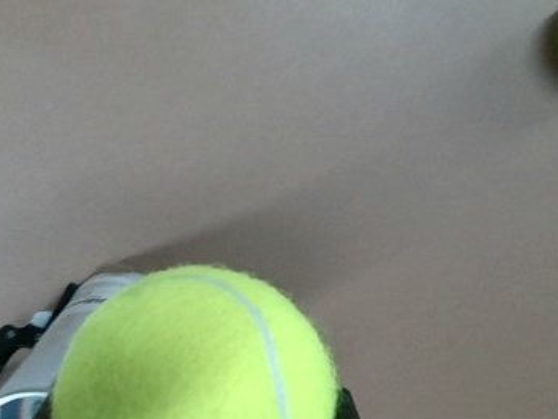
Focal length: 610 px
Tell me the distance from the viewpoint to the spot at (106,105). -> Around 44.1 cm.
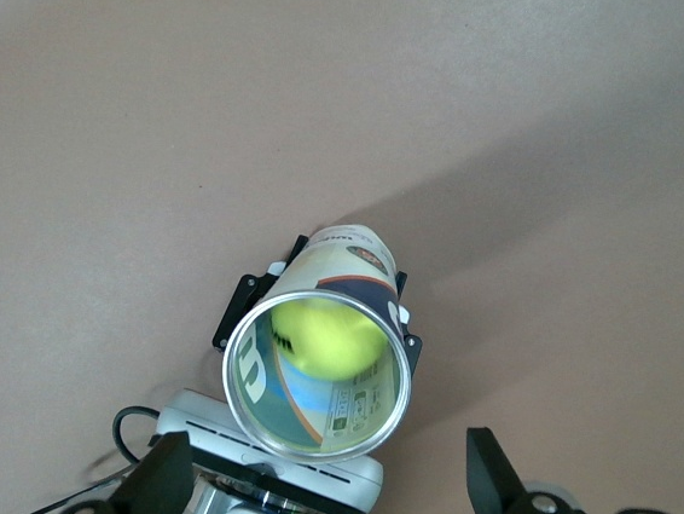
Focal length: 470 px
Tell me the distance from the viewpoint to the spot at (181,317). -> Around 40.5 cm.
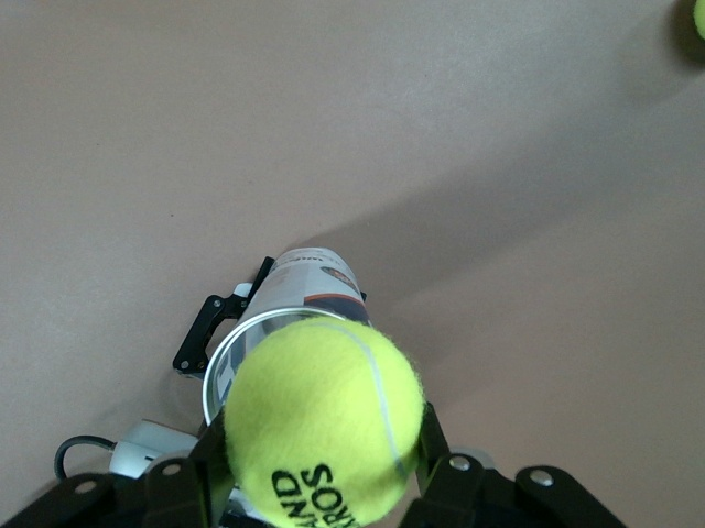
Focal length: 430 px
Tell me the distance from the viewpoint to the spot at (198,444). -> Around 12.6 cm.
